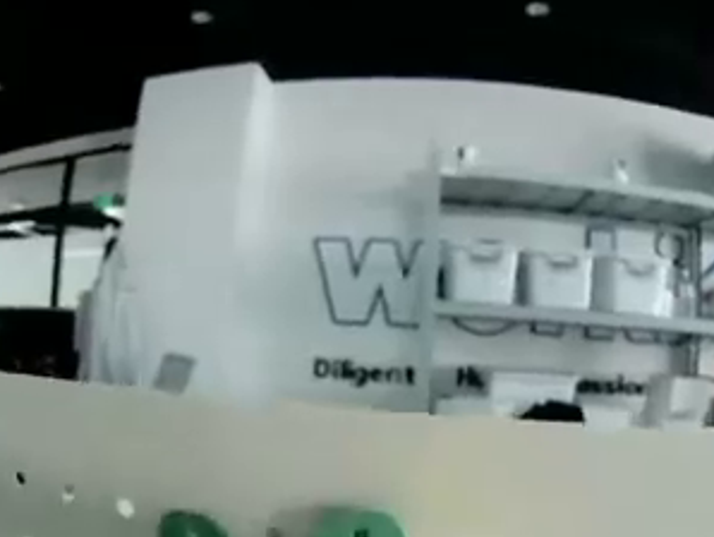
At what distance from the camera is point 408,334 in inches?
102.17

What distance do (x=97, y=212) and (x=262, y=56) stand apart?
1.826m

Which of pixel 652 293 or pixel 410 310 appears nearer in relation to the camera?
pixel 652 293

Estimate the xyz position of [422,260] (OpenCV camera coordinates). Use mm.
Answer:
(342, -47, 2637)

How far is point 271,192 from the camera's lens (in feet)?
9.235

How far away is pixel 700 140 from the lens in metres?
2.465

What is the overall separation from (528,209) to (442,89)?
0.853 meters

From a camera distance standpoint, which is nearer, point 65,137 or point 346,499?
point 346,499

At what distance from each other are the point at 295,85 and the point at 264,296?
1270mm

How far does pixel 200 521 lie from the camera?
13.1 cm

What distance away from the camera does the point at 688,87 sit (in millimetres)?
2293

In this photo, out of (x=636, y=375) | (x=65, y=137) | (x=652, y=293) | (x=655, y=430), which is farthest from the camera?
(x=65, y=137)

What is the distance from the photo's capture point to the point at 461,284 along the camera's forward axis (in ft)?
6.387

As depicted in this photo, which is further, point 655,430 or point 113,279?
point 113,279

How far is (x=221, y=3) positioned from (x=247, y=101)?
611 millimetres

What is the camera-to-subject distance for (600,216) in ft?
8.062

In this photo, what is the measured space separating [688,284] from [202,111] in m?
2.688

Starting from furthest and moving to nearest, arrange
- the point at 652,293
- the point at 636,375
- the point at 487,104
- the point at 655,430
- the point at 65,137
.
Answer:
the point at 65,137 > the point at 487,104 > the point at 636,375 > the point at 652,293 > the point at 655,430

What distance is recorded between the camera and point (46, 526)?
0.140m

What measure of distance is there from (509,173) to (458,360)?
1.024m

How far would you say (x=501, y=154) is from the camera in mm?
2644

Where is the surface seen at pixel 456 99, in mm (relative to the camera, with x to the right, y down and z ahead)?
(548, -966, 2723)

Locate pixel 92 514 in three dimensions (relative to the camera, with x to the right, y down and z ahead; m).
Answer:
(-0.089, 0.078, 0.138)
